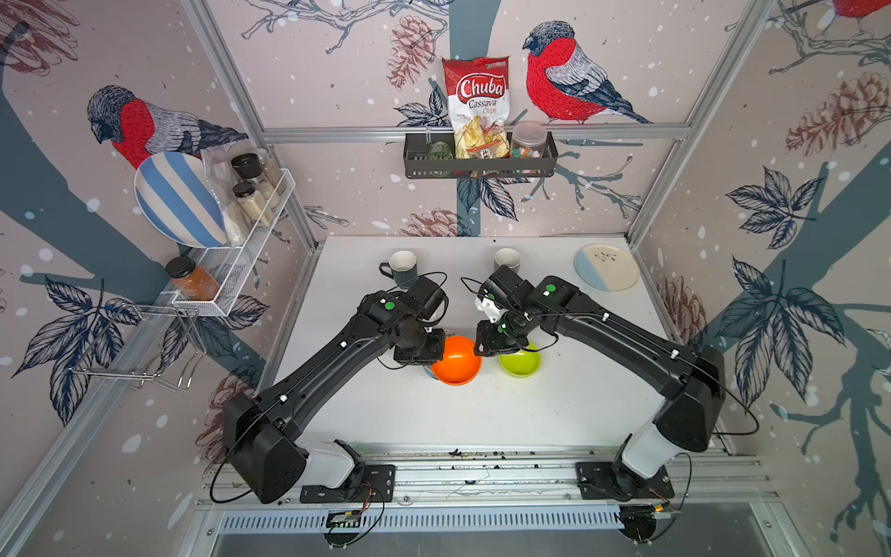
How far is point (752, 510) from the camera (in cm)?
71.8
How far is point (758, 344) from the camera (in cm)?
76.8
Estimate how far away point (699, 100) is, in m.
0.891
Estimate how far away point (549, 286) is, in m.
0.554
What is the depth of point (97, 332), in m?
0.547
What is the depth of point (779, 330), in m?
0.717
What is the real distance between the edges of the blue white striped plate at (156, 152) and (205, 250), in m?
0.202
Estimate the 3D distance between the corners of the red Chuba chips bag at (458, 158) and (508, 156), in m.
0.143
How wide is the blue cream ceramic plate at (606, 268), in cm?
22.0
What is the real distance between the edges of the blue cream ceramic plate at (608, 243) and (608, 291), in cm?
20.5
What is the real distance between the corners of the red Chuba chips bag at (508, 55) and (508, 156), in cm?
23.7
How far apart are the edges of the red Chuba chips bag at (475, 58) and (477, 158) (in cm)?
22.9
